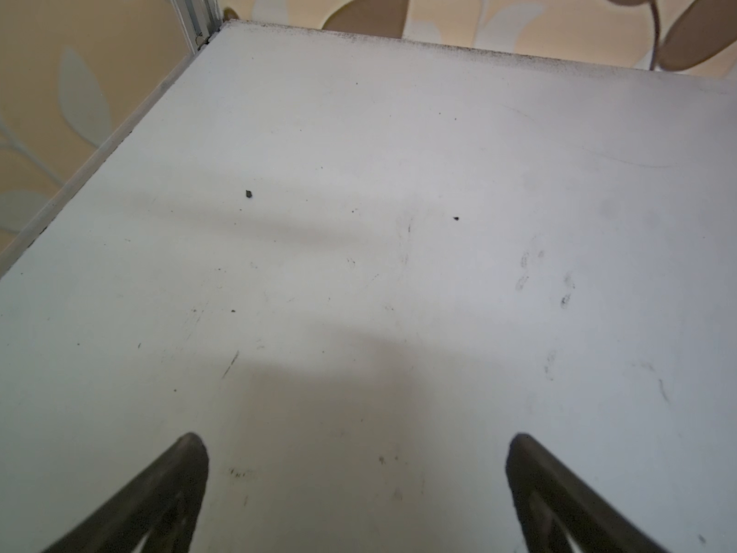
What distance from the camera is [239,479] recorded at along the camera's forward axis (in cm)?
12.6

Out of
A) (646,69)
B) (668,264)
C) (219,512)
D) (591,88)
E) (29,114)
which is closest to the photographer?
(219,512)

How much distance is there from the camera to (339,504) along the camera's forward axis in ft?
0.408

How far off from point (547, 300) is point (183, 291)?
0.205 metres

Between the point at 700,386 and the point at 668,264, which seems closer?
the point at 700,386

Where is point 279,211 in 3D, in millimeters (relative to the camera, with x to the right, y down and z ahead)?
(-59, -40, 201)

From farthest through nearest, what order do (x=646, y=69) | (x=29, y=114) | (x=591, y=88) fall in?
(x=646, y=69) → (x=591, y=88) → (x=29, y=114)

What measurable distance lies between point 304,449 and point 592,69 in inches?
16.17

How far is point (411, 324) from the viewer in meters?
0.166

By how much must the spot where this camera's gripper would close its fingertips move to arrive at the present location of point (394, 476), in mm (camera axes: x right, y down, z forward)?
(15, 28, 37)

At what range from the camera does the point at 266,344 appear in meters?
0.156

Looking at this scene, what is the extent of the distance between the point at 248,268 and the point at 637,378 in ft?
0.695

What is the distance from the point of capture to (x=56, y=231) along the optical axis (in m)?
0.184

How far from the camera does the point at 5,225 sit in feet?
0.703

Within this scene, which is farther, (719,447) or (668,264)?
(668,264)

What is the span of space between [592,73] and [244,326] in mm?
389

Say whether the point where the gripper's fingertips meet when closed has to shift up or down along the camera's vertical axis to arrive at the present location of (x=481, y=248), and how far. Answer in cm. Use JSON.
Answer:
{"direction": "up", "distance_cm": 6.7}

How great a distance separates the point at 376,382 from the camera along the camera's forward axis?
5.90 inches

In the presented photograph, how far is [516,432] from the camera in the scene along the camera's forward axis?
14.2 centimetres

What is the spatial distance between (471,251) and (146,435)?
0.623 ft

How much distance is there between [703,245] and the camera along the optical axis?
0.205 m

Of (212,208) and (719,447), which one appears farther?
(212,208)

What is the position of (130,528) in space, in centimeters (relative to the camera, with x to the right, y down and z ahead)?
(-5.0, 4.9, 6.2)

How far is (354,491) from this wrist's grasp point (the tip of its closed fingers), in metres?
0.046

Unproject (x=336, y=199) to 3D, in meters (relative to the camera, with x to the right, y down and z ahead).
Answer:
(-0.022, -0.049, 0.209)

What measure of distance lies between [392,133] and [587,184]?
5.84 inches

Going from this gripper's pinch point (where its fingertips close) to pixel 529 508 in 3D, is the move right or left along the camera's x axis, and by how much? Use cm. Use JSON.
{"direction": "right", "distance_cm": 4.8}
